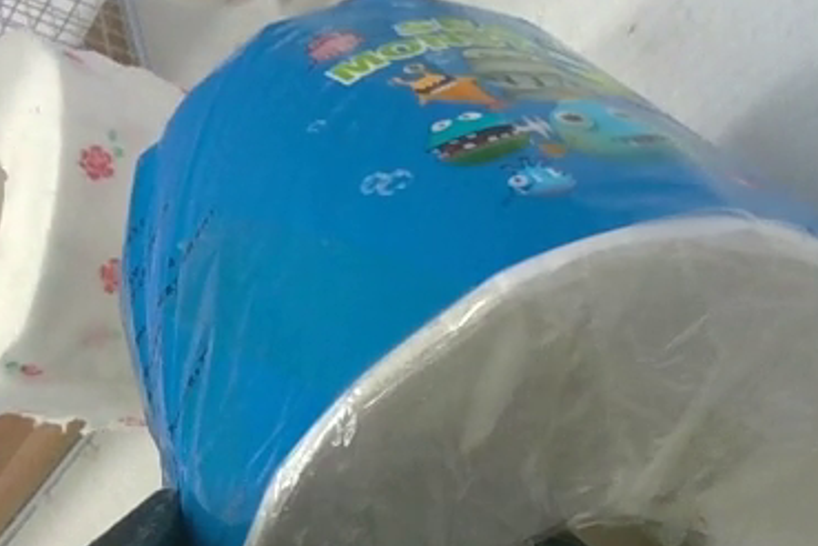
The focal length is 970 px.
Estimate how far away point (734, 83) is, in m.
0.228
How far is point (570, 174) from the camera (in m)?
0.112
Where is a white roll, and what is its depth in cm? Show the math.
Pixel: (60, 114)
Endpoints: (17, 413), (63, 49)
Apparent size = sqrt((63 - 17)**2 + (413 - 49)**2) = 367 px
True size ~ 9.8 cm
Distance = focal length * true size / apparent size = 970 * 9.8 / 367 = 25.9 cm
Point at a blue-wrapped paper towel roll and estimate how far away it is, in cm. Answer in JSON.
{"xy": [497, 331], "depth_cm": 10.2}
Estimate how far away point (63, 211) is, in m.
0.238
